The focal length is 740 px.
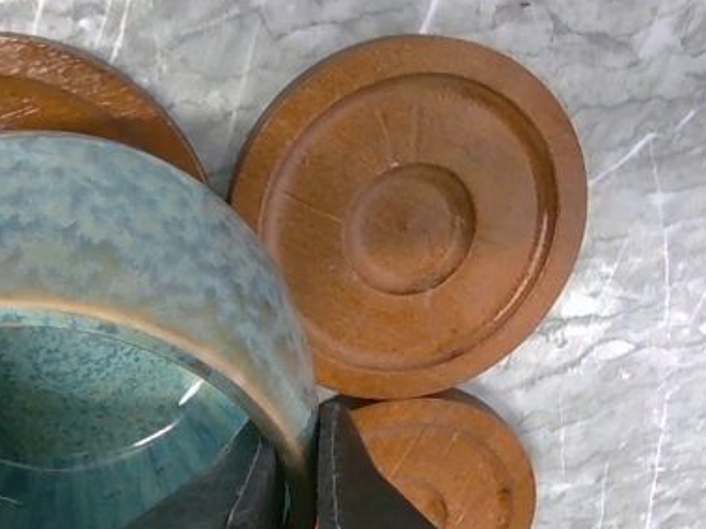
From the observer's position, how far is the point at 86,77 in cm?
18.1

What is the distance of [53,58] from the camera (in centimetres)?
17.8

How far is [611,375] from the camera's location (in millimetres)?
268

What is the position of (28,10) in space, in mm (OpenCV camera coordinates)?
(-80, -62, 183)

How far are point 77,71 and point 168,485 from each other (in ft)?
0.334

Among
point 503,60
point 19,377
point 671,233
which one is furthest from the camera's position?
point 671,233

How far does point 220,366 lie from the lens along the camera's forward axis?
4.19 inches

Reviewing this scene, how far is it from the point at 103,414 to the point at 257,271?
0.208ft

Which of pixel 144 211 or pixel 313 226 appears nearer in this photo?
pixel 144 211

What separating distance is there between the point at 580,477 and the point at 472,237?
0.394 feet

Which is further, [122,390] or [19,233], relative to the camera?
[122,390]

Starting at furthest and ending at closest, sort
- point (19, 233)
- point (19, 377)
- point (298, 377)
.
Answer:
point (19, 377)
point (298, 377)
point (19, 233)

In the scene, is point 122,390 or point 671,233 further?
point 671,233

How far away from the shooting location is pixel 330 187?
8.22 inches

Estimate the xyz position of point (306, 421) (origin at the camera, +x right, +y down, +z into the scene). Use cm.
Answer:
(-0.8, 2.7, 12.2)

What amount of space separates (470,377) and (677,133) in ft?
0.332

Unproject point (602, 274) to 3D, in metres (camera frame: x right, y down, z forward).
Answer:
(0.084, 0.004, 0.252)

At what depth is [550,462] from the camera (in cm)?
27.7

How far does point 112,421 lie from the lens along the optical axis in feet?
0.552

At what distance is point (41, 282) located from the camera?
98 mm

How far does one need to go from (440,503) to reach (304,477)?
0.173 m

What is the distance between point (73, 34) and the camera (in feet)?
0.613
